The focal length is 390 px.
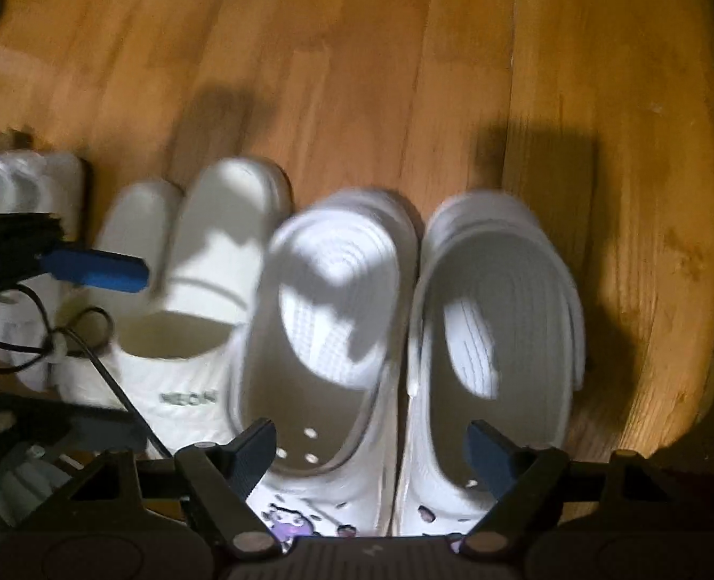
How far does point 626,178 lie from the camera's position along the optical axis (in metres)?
0.326

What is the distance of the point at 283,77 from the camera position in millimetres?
400

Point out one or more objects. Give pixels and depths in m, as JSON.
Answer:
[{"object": "warm brown wooden plank floor", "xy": [555, 98], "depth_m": 0.338}]

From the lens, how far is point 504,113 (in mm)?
352

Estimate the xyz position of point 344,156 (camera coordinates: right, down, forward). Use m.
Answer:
(-0.013, -0.136, 0.388)

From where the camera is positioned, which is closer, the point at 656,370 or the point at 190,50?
the point at 656,370

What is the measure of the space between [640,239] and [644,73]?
0.203 m

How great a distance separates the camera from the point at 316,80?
0.392 m

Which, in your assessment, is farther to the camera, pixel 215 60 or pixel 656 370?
pixel 215 60

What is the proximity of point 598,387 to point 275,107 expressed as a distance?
0.453 meters

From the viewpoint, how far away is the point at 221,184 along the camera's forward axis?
0.387 metres

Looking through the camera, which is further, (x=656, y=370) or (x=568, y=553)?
(x=656, y=370)

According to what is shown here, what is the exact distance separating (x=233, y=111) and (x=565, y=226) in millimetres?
380

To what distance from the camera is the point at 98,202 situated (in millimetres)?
462

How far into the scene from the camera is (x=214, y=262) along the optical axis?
387mm

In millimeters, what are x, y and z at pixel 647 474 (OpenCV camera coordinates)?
(66, 40, 64)

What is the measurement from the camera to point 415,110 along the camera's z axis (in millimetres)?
371

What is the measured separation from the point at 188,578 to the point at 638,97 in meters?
0.501
